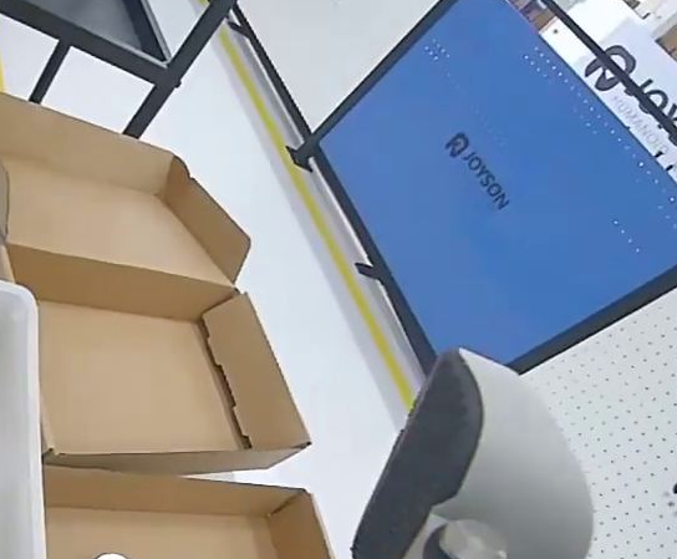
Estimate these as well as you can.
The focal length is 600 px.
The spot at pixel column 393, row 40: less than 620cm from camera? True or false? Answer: True.
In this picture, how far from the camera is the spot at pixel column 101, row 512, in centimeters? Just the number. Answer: 48.4
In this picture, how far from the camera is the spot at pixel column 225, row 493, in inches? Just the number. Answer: 22.0
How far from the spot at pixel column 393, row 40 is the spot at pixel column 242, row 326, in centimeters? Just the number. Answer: 334.5
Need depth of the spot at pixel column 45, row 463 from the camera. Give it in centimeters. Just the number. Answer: 42.8
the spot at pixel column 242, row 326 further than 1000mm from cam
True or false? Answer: False.
